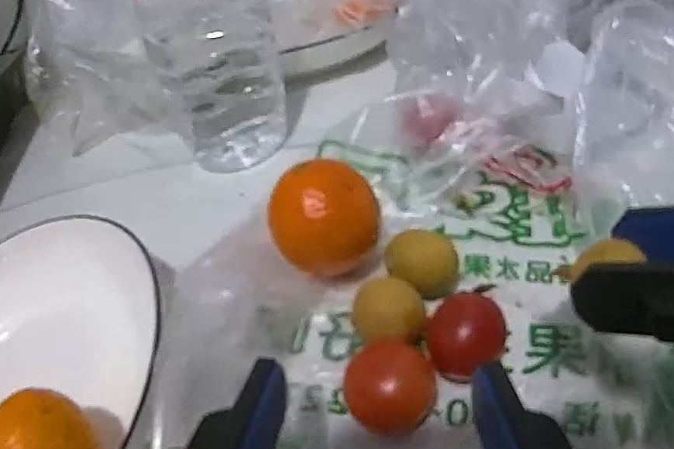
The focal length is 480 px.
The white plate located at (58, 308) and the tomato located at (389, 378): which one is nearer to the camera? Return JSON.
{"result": "tomato"}

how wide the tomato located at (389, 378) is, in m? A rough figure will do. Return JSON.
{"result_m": 0.03}

